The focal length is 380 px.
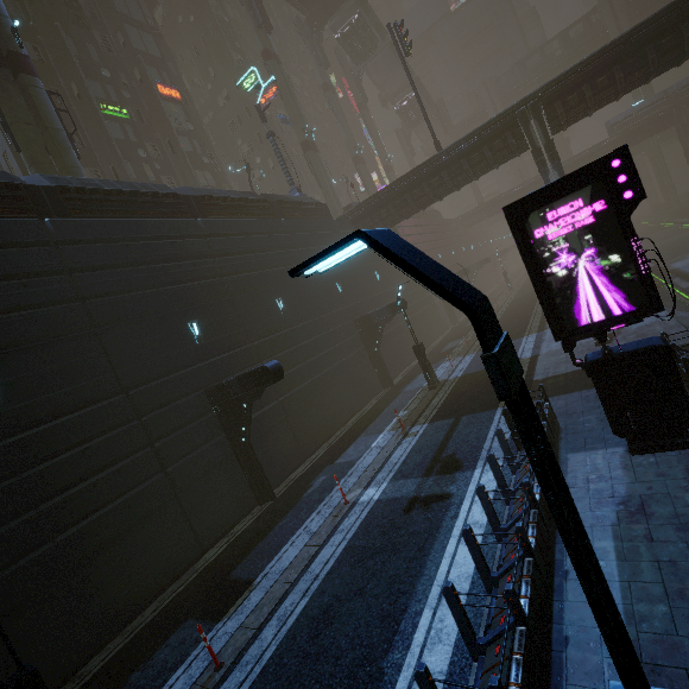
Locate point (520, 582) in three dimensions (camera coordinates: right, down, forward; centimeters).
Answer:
(242, 327, 521)

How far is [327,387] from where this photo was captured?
67.3ft

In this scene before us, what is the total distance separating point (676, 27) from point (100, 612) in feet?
105

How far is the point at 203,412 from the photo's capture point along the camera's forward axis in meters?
14.0

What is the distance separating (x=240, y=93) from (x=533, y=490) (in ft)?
155

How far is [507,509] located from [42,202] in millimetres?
16179

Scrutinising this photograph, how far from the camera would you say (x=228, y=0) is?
45415 mm

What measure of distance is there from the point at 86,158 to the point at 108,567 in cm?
2662

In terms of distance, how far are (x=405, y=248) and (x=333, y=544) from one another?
9.71 m

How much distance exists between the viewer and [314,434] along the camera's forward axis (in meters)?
18.6

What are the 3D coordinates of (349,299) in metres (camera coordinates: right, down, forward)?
(0.36, -2.96, 25.31)

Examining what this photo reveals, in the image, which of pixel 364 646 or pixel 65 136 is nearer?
pixel 364 646

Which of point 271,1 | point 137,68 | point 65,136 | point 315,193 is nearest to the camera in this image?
point 65,136

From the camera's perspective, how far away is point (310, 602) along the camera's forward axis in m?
8.07

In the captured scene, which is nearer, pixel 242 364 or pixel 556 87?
pixel 242 364

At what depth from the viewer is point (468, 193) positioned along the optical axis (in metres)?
79.8

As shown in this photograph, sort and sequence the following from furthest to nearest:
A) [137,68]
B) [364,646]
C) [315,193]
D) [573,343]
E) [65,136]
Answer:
1. [315,193]
2. [137,68]
3. [65,136]
4. [573,343]
5. [364,646]

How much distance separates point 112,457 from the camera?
11.2 meters

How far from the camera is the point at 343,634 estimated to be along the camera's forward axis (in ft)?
22.6

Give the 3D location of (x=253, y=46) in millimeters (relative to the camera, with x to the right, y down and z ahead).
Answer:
(-12096, -39594, 50953)

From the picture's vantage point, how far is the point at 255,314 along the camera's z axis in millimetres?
18016

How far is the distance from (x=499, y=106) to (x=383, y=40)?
22389mm

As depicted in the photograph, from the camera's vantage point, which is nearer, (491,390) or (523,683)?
(523,683)
